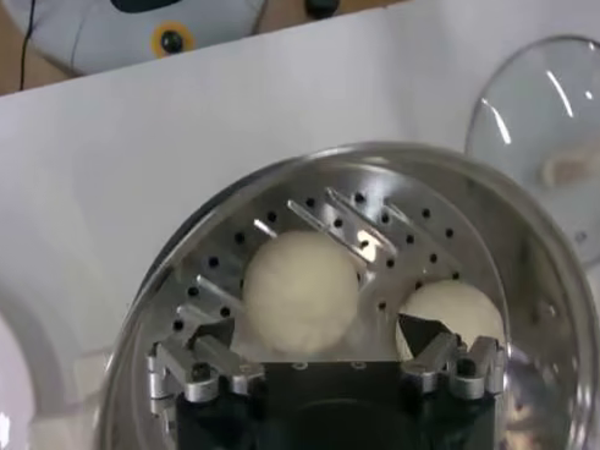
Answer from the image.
The nearer to the camera, of the spot at <28, 383> and the spot at <383, 65>, is the spot at <28, 383>.
The camera is separated from the spot at <141, 428> by 25.8 centimeters.
The distance between the lens and the spot at <64, 140> is 36.7 centimeters.
The spot at <368, 374> lies at roughly 15.4 centimeters from the camera.
